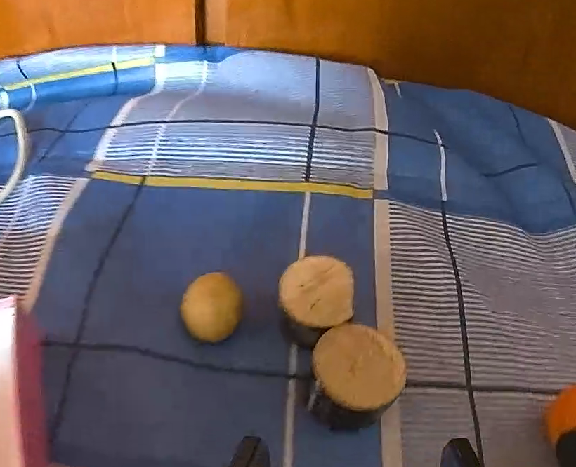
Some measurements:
How far off is the spot at x=547, y=191 from the spot at x=225, y=134 in centimetres? A rough figure will do. Digits only. 21
Checking: how far is the spot at x=225, y=134 from my camera right now in centimetres? A rough figure will do. Digits only. 26
Quick one: depth of the spot at x=259, y=5 in centimetres? A rough figure will do. Digits only. 31
camera to the spot at x=472, y=369 distance pls
Report lengths in centimetres. A rough figure will do. Digits only. 17
Distance from camera to the spot at x=537, y=42 minus distance to the spot at x=547, y=191: what is it in centimetres? A rough figure will do. Digits only. 6
